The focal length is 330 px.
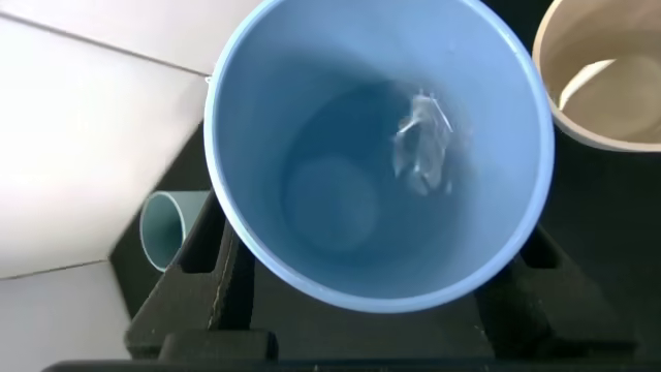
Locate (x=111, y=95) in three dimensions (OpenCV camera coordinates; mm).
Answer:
(-237, -99, 368)

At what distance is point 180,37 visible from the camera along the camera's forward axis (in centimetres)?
35.5

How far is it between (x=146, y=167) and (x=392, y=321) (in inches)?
15.41

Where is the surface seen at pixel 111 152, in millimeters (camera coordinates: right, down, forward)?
(-272, -41, 422)

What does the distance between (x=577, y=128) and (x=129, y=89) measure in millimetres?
409

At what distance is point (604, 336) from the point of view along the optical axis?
63 mm

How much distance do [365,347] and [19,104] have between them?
1.352ft

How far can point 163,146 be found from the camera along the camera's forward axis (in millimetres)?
457

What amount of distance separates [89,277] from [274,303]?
1.274 feet

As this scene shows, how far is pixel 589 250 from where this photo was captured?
7.82 inches

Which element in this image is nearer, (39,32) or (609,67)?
(609,67)

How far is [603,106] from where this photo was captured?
7.70 inches

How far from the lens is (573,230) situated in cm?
20.3

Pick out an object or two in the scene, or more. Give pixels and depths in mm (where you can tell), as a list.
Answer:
- green cup (165,227): 325 mm
- light blue cup (377,155)

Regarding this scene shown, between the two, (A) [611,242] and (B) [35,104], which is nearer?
(A) [611,242]

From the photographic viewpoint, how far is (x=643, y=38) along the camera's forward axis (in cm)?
17.9

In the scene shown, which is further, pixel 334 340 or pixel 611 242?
pixel 334 340

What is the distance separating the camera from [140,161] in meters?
0.46
